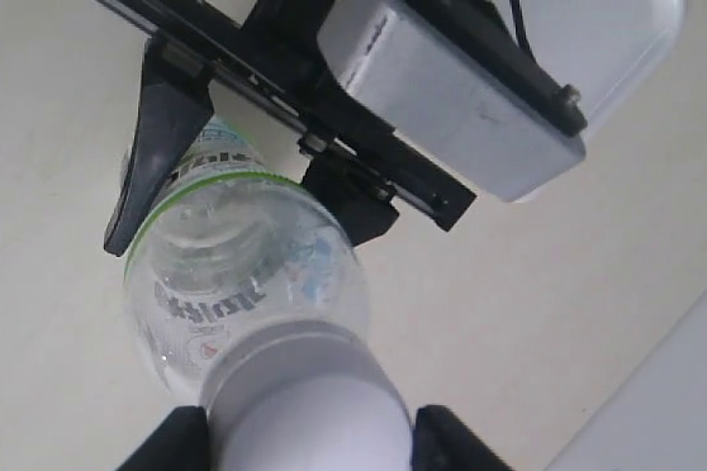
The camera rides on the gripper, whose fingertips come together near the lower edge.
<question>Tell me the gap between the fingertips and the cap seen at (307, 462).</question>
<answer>~1.3 cm</answer>
